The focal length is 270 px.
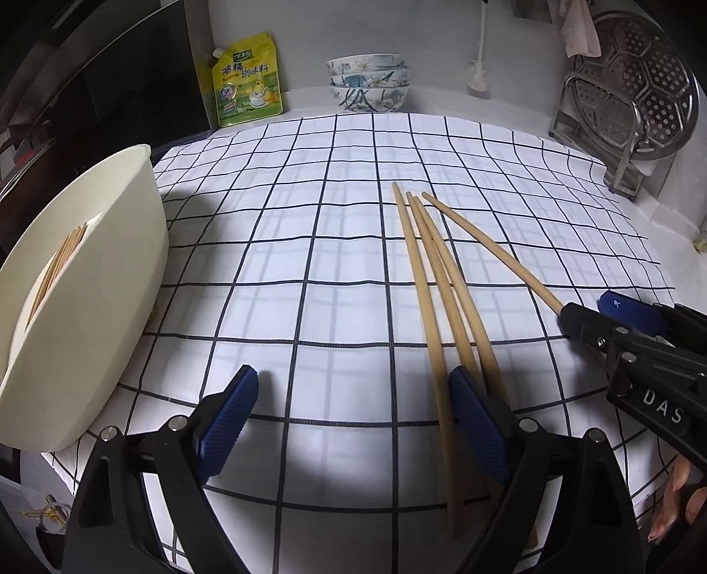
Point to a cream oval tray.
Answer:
(97, 287)

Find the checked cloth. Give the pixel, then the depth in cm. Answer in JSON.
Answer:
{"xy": [309, 221], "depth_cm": 18.8}

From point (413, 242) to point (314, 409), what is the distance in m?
0.117

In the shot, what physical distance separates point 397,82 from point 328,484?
412 mm

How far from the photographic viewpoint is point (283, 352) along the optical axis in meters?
0.129

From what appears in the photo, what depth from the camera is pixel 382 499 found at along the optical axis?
0.087 meters

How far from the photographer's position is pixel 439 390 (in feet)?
0.374

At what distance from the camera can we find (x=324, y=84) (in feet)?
1.210

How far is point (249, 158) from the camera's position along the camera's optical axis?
263mm

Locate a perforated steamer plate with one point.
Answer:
(636, 97)

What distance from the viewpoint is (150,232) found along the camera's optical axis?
0.421 ft

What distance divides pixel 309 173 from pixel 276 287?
0.136m

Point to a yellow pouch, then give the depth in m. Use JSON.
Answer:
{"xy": [248, 80], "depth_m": 0.336}

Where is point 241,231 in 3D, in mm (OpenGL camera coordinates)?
(-84, 48, -186)

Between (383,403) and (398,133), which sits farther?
(398,133)

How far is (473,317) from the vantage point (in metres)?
0.132

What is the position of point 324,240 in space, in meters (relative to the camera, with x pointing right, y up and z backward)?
(-0.019, 0.036, -0.175)

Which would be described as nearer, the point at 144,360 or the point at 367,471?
the point at 367,471

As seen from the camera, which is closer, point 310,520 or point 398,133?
point 310,520

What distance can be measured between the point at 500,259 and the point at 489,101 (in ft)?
1.393

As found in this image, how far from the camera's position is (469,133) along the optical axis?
27.5 centimetres
